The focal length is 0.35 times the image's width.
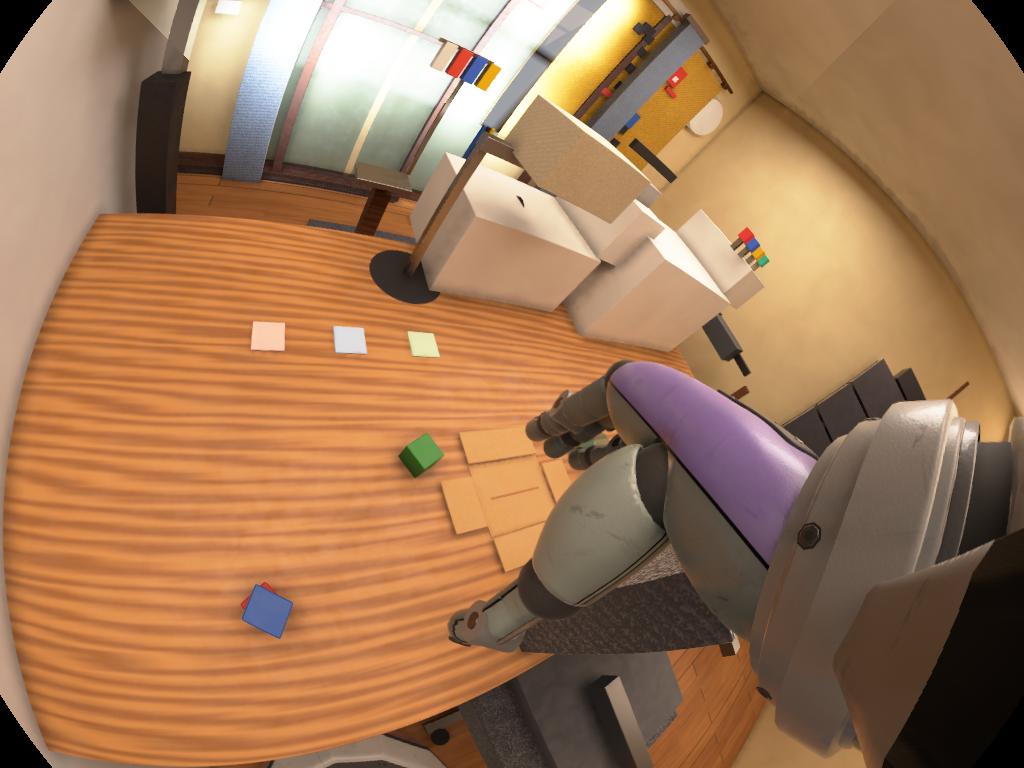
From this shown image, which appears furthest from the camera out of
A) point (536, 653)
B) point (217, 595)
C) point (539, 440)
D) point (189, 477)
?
point (536, 653)

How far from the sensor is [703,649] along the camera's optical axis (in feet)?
5.314

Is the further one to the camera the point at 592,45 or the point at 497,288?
the point at 592,45

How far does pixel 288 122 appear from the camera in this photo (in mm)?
1419

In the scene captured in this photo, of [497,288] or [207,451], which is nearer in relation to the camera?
[207,451]

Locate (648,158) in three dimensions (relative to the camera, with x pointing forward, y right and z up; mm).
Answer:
(777, 360, 595)

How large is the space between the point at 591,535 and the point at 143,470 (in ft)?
1.806

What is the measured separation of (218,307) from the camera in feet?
1.525

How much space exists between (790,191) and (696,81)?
1.171 m

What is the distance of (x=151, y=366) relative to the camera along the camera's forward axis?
349 mm

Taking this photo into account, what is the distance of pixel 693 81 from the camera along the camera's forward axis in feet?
6.117

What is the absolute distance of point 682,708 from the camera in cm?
128.8

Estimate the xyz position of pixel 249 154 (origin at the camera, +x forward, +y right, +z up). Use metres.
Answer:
(1.401, -1.526, 1.334)

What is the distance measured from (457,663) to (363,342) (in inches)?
21.69

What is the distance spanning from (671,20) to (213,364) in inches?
118.78

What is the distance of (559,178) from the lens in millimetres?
511

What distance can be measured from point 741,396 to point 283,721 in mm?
2908

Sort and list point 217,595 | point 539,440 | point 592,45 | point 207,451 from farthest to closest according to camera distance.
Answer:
point 592,45
point 207,451
point 217,595
point 539,440

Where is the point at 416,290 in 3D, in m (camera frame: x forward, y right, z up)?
(0.769, -0.213, 0.209)

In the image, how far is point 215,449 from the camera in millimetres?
372

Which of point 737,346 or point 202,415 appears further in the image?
point 737,346

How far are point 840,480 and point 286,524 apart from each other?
522mm

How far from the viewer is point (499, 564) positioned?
21.08 inches
